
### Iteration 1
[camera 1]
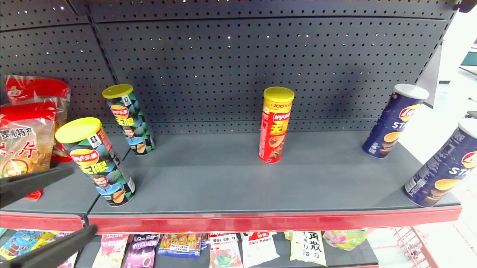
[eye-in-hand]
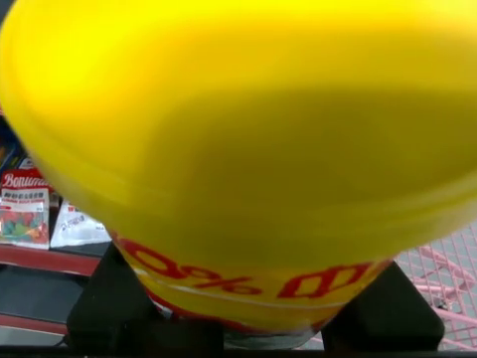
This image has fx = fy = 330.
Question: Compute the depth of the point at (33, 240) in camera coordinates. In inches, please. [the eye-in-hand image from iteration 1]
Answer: 23.4 in


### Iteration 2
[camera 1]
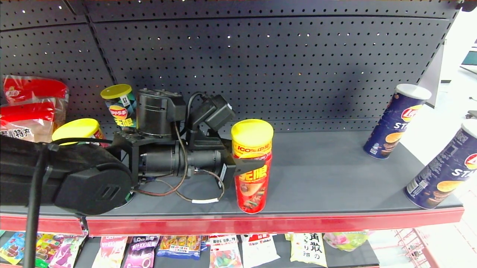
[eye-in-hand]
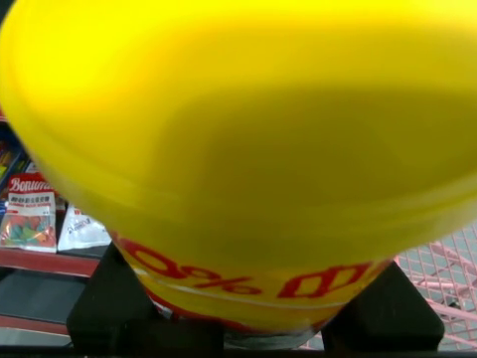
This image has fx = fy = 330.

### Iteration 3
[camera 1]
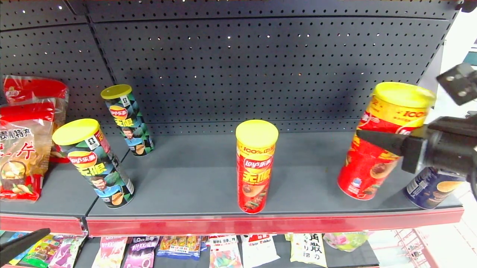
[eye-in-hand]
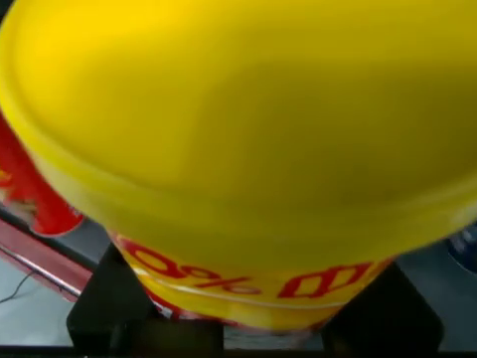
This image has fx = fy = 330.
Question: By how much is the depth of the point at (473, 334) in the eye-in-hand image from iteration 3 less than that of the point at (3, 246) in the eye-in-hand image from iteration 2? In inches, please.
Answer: 11.9 in

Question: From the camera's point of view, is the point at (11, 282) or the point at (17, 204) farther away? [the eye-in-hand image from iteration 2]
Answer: the point at (11, 282)

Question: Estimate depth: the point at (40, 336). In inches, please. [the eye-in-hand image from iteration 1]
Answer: 36.4 in

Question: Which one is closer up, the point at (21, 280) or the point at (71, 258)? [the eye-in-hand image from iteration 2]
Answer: the point at (71, 258)

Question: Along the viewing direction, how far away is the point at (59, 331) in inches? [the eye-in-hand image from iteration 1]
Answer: 35.6 in

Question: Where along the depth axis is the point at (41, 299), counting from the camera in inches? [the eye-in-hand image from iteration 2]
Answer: 35.8 in

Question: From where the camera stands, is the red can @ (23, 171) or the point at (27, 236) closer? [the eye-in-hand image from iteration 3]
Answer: the red can @ (23, 171)

